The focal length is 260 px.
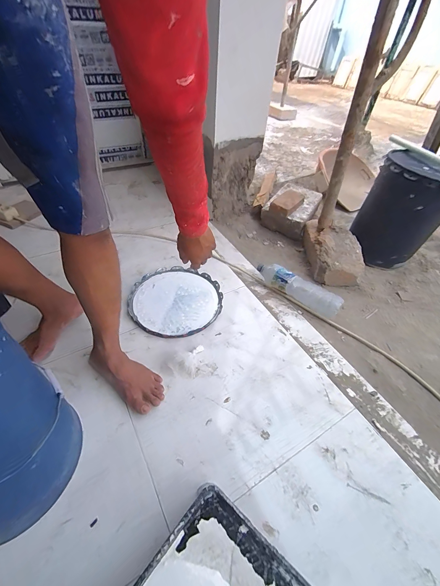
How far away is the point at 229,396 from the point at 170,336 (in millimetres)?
243

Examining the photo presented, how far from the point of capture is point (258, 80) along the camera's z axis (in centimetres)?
97.2

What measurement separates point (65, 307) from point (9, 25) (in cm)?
55.4

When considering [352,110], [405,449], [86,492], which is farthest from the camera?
[352,110]

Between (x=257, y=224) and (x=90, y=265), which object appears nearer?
(x=90, y=265)

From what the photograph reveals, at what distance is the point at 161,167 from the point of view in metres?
0.402

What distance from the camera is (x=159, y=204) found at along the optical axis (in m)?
1.307

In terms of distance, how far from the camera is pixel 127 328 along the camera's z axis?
78.3cm

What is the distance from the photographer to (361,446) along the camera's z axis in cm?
59.8

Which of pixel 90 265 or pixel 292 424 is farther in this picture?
pixel 292 424

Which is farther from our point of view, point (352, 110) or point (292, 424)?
point (352, 110)

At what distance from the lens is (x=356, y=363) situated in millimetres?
767

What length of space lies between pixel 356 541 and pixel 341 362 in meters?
0.397

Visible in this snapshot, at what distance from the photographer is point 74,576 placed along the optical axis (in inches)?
17.26

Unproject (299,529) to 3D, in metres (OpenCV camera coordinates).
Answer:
(0.152, 0.452, 0.494)

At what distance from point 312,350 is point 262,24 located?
3.597 ft

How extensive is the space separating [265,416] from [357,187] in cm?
163.9

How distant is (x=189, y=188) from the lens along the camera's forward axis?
0.428 m

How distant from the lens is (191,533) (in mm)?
437

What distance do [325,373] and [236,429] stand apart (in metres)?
0.298

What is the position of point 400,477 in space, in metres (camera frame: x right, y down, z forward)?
(0.390, 0.400, 0.560)

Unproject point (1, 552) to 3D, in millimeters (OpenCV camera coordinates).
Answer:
(-381, 453, 451)

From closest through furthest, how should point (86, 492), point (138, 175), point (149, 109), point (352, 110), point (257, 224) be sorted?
point (149, 109)
point (86, 492)
point (352, 110)
point (257, 224)
point (138, 175)
